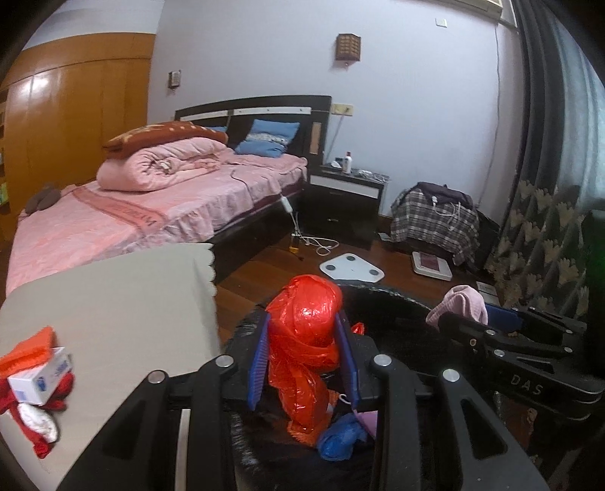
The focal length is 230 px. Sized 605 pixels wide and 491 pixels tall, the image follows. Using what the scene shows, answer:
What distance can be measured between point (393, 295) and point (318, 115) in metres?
1.65

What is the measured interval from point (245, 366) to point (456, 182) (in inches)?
71.54

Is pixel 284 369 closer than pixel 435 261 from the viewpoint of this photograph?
Yes

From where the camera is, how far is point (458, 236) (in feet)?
4.15

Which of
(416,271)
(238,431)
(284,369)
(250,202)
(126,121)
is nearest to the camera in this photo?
(284,369)

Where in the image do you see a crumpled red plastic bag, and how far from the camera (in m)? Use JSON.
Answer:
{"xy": [304, 340], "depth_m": 0.113}

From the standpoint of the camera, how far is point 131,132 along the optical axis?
0.86 meters

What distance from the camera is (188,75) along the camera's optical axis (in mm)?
1812

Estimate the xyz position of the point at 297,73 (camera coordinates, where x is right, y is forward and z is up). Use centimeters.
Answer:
(-3.8, 145.0, 149.7)

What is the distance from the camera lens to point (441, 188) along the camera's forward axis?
1268 millimetres

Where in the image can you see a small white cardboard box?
(42, 380)

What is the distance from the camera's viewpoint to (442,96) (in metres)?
1.12

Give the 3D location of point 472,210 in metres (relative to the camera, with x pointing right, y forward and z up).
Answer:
(1.108, 1.194, 0.309)

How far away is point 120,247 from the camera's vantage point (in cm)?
59.0

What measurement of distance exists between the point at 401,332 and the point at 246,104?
2.13 m

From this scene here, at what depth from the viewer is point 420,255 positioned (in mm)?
1411

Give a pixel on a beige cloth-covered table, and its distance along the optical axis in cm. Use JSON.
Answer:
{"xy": [114, 302], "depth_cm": 27.5}

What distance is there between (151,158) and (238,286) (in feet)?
2.60

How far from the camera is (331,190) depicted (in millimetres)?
1426

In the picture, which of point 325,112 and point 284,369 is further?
point 325,112
